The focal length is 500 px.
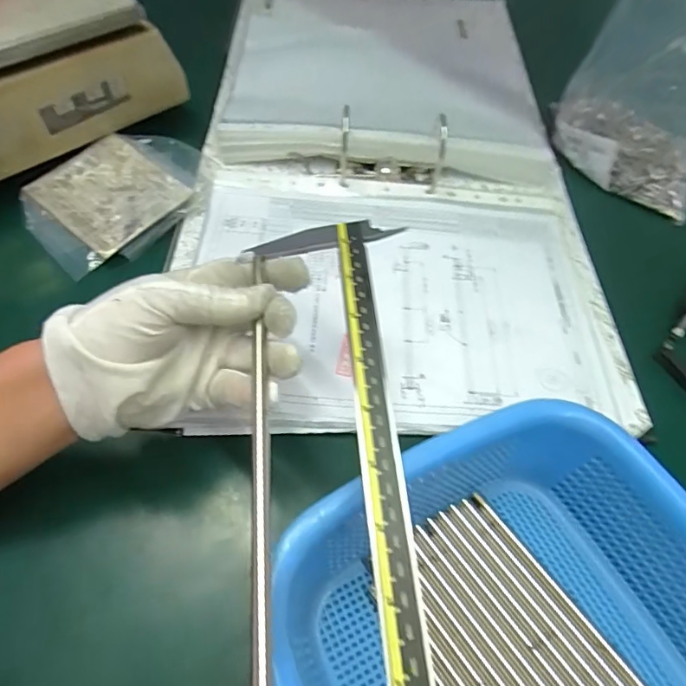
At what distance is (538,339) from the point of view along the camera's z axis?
365mm

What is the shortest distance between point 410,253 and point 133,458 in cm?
25.0

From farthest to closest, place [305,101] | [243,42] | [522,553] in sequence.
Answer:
[243,42]
[305,101]
[522,553]

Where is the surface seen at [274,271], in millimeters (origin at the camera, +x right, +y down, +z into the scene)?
(-38, -40, 278)

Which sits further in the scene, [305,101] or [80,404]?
[305,101]

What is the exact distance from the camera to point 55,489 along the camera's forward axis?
300mm

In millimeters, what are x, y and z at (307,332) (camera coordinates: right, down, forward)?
(-25, -8, 355)

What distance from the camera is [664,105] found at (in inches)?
16.68

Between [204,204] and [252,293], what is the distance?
0.20 m

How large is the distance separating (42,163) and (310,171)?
8.59 inches

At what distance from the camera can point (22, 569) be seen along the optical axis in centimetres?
28.5

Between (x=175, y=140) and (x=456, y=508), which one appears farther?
(x=175, y=140)

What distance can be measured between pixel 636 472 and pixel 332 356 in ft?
0.63

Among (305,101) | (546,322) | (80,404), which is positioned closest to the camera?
(80,404)

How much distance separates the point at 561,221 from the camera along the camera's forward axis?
0.44 m

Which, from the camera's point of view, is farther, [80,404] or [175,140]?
[175,140]

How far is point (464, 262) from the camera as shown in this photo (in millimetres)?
405

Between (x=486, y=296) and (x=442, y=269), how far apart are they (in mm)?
41

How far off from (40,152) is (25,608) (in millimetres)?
326

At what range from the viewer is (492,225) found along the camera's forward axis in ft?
1.40

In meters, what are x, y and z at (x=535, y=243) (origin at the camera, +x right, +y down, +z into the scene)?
(0.161, -0.083, 0.415)

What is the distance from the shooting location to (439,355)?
35.6cm

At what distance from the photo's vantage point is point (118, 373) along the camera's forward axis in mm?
230
